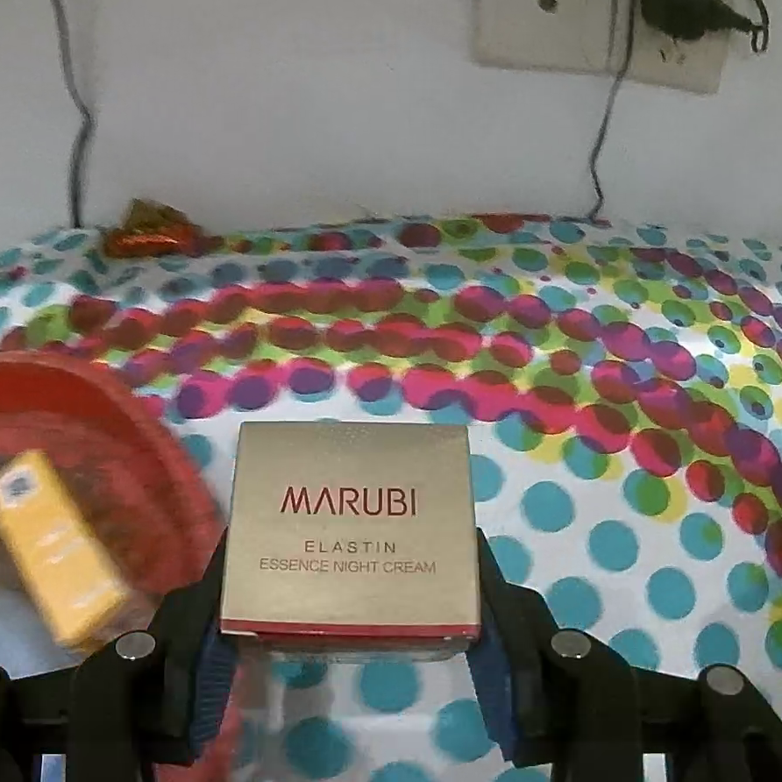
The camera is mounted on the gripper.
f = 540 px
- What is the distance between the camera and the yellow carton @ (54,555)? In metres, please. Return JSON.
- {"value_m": 0.166}
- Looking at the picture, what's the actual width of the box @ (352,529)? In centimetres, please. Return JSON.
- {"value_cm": 4.4}
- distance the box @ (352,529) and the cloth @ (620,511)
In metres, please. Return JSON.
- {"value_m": 0.172}
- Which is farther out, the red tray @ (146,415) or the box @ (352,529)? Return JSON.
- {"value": "red tray"}
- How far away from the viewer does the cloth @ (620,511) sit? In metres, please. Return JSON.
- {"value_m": 0.216}
